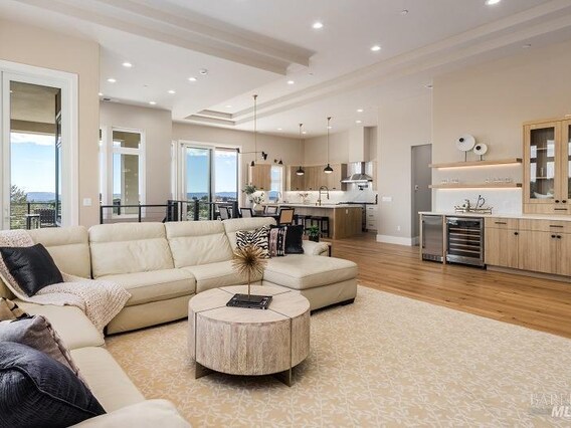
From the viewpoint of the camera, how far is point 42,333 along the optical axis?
1052mm

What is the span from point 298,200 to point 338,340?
1063 centimetres

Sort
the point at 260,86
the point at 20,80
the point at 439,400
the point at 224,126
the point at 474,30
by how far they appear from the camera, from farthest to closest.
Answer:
the point at 224,126, the point at 260,86, the point at 474,30, the point at 20,80, the point at 439,400

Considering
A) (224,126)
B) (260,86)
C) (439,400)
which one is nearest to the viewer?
(439,400)

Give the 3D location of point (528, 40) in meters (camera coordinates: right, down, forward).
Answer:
(3.40, -2.43, 5.21)

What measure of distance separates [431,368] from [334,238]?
7.05 m

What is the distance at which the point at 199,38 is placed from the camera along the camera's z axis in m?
5.06

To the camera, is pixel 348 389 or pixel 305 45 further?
pixel 305 45

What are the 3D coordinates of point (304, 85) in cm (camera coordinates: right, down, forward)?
(38, -268, 761)

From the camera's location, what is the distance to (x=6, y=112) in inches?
169

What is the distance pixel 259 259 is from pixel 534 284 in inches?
167

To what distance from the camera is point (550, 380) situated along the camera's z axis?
7.98 feet

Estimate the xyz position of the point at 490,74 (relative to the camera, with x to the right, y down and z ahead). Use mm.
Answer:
(3407, -2324, 6171)

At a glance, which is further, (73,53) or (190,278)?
(73,53)

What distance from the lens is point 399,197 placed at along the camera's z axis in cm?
864

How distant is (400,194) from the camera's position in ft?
28.3

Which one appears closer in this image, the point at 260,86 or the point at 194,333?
the point at 194,333

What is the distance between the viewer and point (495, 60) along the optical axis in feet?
19.7

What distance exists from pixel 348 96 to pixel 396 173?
7.15 feet

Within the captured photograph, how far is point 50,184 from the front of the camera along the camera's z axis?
4.67 m

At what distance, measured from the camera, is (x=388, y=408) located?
2.10 metres

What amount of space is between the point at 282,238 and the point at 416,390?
244cm

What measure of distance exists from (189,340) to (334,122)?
9170 millimetres
